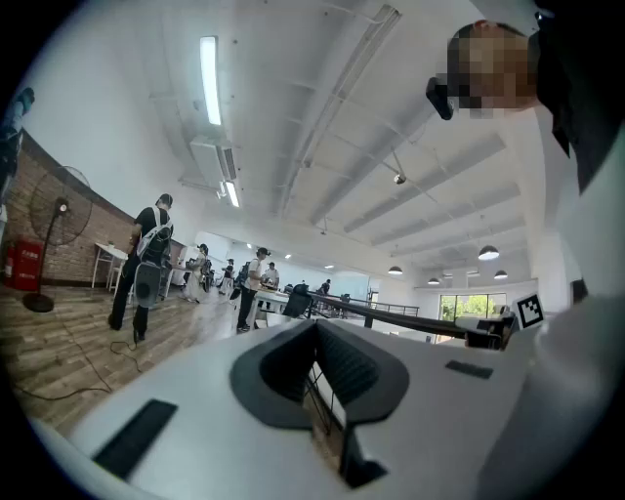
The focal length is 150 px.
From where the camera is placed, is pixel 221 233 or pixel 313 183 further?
pixel 221 233

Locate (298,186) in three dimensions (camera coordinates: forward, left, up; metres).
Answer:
(3.623, 0.394, 1.595)

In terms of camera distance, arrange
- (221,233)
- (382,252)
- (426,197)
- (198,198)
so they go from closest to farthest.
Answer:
(426,197), (198,198), (221,233), (382,252)

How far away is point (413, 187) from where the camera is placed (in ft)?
9.891

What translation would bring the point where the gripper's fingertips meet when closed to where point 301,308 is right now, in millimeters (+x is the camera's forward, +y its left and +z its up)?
(1898, 184, -817)

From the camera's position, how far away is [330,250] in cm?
554.2

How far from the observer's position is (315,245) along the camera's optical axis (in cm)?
541.0

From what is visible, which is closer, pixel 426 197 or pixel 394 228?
pixel 426 197

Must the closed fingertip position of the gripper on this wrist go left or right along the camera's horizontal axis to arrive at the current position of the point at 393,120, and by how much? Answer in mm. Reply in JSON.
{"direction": "right", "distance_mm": 1234}

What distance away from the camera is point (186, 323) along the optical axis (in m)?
1.784

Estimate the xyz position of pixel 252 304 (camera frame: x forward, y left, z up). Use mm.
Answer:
(2689, 1215, -1131)

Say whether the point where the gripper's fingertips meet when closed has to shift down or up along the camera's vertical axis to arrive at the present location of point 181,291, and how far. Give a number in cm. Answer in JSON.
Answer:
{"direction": "down", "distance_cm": 124.0}

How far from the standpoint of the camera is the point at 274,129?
2088 mm

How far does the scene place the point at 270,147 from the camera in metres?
2.479

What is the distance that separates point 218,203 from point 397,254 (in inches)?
289.24

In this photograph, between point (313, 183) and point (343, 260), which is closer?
point (313, 183)

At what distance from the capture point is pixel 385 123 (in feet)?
5.492

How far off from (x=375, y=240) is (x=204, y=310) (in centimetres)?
614.8

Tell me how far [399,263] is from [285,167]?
6227 millimetres

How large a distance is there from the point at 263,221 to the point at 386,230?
175.78 inches

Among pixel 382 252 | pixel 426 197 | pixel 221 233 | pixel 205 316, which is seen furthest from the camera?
pixel 382 252

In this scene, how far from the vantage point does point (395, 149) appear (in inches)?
80.01

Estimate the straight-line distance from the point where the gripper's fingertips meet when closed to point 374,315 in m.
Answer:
1.162

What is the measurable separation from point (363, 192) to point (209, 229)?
495.6cm

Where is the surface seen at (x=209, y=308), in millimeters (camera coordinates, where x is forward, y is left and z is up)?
(3035, 2573, -1503)

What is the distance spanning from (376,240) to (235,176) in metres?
5.344

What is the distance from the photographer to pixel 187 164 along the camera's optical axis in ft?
8.677
